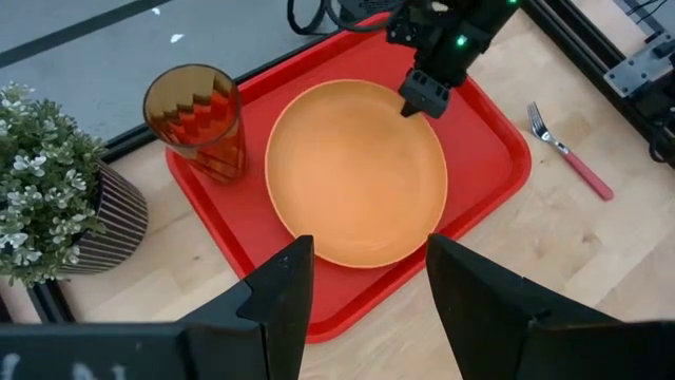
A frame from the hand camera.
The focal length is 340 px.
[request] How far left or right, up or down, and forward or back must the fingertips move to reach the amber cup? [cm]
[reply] 17.1 centimetres to the left, 2.3 centimetres up, 28.4 centimetres forward
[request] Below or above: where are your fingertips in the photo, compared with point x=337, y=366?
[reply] Above
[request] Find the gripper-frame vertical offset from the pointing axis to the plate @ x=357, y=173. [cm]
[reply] 8.4 centimetres down
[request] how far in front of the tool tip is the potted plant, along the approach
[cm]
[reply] 16.4 centimetres
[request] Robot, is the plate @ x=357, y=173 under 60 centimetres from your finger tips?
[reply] Yes
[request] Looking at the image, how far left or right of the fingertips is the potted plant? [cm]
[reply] 23.5 centimetres to the left
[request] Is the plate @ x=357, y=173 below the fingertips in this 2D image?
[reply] No
